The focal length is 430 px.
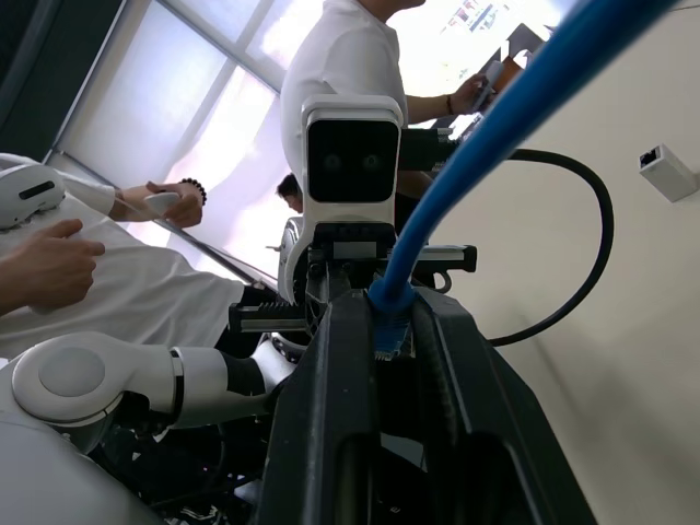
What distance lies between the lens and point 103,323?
765 millimetres

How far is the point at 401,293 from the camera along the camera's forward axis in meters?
0.089

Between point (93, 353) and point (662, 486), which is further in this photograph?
point (93, 353)

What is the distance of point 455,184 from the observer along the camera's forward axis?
6.1cm

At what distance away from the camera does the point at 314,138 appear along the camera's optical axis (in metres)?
0.183

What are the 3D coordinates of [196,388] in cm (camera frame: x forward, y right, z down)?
(32.0, -11.1, 9.3)

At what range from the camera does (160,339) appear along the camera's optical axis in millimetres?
831

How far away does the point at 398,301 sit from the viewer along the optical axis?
9.0 centimetres

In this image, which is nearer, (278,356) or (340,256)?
(340,256)

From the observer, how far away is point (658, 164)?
0.279 meters

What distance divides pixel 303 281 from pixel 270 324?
2.5 cm

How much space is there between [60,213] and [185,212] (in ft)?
0.803

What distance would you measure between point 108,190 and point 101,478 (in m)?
0.870

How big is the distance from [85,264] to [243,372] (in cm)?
49.2

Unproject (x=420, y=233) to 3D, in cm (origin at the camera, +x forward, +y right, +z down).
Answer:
(7.3, 1.3, -0.5)

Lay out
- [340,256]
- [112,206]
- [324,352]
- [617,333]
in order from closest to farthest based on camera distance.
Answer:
1. [324,352]
2. [340,256]
3. [617,333]
4. [112,206]

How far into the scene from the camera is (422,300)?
89mm

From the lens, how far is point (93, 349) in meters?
0.293

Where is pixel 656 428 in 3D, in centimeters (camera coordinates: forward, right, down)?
(21.6, 15.7, 8.3)

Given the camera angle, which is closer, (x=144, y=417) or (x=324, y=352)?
(x=324, y=352)

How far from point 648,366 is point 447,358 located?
0.767ft

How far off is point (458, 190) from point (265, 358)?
1.056 ft

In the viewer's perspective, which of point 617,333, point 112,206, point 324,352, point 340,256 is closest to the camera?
point 324,352
